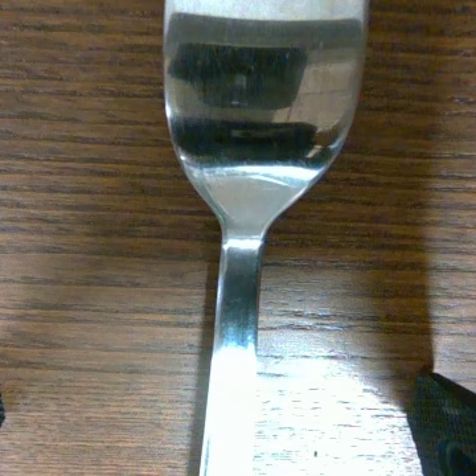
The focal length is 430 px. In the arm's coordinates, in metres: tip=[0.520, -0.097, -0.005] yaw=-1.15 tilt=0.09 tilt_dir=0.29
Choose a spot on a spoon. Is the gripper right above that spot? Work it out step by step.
Spoon: at (261, 57)
Where the gripper would land: (198, 393)
Error right in the picture ≈ 0.010 m
Error up in the picture ≈ 0.068 m
Picture right, in the arm's axes = (cos(yaw), sin(yaw)) = (cos(-1.15), sin(-1.15)) = (0.408, -0.913)
Picture up, in the arm's axes = (-sin(yaw), cos(yaw)) = (0.913, 0.408)
Move = error right × picture right + error up × picture up = 0.010 × (0.408, -0.913) + 0.068 × (0.913, 0.408) = (0.066, 0.019) m
New position = tip + move = (0.520, -0.097) + (0.066, 0.019) = (0.586, -0.078) m
Length of the move = √(0.066² + 0.019²) = 0.069 m
Lined up (within 0.02 m)? 0.069 ≥ 0.02, so no
